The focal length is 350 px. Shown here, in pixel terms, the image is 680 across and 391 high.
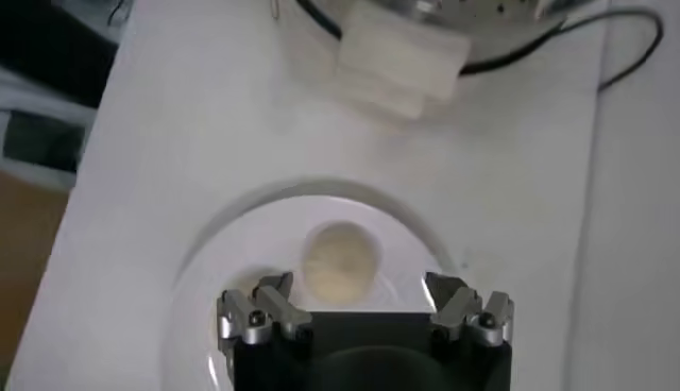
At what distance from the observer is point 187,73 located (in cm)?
38.2

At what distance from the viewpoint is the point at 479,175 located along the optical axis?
16.04 inches

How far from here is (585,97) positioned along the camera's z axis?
0.437m

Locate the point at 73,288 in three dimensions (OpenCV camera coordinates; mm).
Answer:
(-269, 91, 343)

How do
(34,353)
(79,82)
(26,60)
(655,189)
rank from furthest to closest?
(79,82)
(26,60)
(655,189)
(34,353)

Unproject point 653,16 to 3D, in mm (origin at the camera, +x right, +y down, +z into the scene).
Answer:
(411, -239, 460)

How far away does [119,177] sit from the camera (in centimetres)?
36.0

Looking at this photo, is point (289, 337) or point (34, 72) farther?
point (34, 72)

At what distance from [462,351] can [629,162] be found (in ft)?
1.422

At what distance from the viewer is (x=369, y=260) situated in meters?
0.370

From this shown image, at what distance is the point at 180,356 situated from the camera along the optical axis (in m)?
0.337

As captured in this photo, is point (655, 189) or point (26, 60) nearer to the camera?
point (655, 189)

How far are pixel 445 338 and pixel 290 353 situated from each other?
0.214 ft

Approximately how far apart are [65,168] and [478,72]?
2.942 feet

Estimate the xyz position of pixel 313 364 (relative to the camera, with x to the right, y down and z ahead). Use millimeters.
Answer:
(-11, 63, 130)

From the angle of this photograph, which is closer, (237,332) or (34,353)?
(237,332)

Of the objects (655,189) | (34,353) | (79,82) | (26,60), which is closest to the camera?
(34,353)

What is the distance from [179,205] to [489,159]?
13.88 inches

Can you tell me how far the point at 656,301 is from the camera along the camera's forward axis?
16.16 inches

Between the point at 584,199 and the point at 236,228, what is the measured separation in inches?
16.08

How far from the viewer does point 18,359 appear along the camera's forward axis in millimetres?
331

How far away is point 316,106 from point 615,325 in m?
0.431

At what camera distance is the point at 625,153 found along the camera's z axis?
43.1 cm
